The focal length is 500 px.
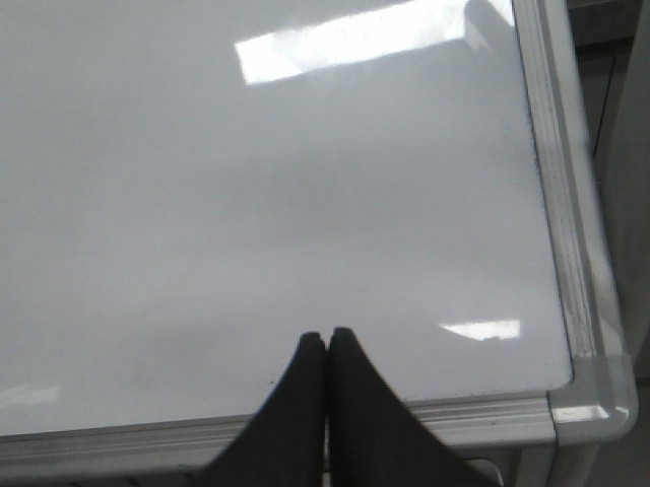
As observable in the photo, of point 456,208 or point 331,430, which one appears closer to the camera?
point 331,430

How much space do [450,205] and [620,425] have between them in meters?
0.103

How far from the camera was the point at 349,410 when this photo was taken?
3.14 inches

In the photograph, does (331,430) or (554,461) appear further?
(554,461)

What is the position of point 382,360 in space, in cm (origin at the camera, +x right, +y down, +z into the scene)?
(2.2, 5.2, 20.1)

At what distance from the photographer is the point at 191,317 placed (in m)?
0.212

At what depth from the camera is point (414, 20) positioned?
22.0 centimetres

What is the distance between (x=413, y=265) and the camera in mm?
205

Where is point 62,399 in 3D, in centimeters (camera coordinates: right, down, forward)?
(-11.4, 7.1, 21.4)

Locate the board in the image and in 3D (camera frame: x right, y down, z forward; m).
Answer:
(255, 183), at (-0.032, -0.022, 0.218)

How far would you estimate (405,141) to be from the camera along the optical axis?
0.699ft

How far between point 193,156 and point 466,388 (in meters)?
0.150

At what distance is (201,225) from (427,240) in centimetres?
9.7

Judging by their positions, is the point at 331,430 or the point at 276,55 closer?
the point at 331,430

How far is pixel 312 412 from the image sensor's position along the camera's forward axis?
80 millimetres

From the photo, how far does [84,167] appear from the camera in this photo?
225 mm

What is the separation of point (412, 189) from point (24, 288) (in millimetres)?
175

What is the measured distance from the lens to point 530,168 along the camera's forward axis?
20.5 centimetres
